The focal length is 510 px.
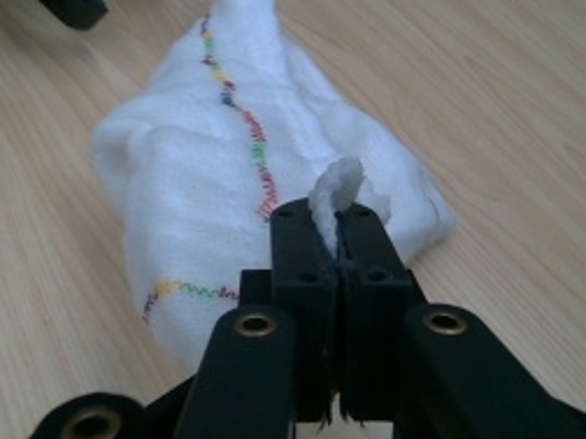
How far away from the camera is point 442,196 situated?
0.783 feet

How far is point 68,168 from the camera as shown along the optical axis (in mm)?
218

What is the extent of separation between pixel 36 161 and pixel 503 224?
0.212 metres

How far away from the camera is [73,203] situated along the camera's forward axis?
0.209 metres

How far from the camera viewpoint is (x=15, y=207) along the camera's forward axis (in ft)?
0.668

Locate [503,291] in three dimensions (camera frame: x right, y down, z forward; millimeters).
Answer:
(88, 30, 216)

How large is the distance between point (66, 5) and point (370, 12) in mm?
174

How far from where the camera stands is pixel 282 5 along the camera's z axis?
29.9 cm

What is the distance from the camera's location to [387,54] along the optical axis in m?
0.287

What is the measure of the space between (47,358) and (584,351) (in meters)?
0.205

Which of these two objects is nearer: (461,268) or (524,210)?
(461,268)

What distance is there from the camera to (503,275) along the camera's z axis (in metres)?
0.220

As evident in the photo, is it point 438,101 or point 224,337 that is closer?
point 224,337

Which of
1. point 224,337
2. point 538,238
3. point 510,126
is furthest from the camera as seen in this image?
point 510,126

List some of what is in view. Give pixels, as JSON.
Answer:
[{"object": "white cloth", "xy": [240, 175]}]

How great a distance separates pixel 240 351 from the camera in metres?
0.063

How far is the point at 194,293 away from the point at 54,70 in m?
0.190

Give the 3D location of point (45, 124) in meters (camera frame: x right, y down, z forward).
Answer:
(-0.115, -0.044, 0.228)
